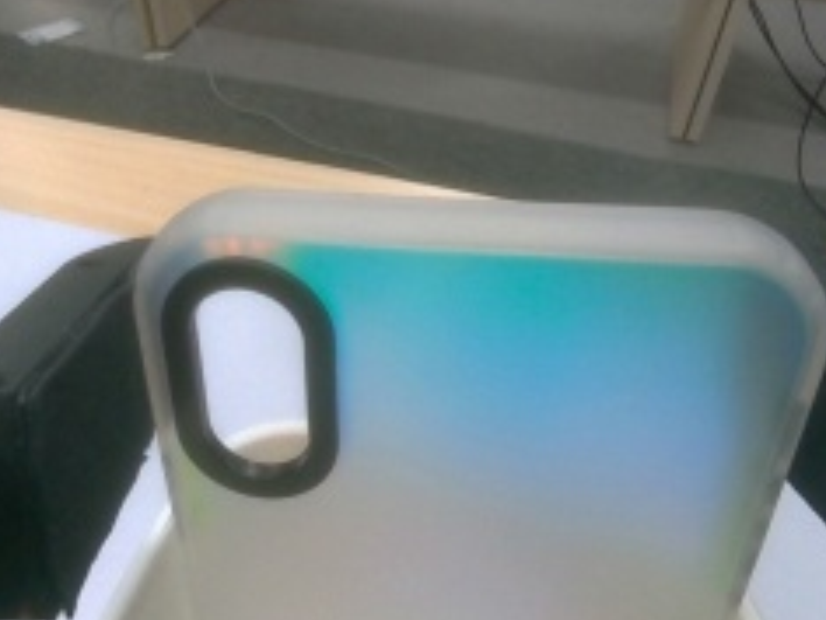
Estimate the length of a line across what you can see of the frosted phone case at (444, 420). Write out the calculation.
Physical size ≈ 6.2 cm
Opposite edges: (159, 420), (803, 420)
Size in the image = 803 − 159 = 644 px
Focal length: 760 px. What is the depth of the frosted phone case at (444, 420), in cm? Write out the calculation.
Distance = focal length × physical size / size in the image = 760 × 6.2 / 644 = 7.3 cm
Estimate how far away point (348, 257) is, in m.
0.066
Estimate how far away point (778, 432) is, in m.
0.072
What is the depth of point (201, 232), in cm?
6.7
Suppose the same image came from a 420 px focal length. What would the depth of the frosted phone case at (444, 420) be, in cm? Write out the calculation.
Distance = focal length × physical size / size in the image = 420 × 6.2 / 644 = 4.0 cm
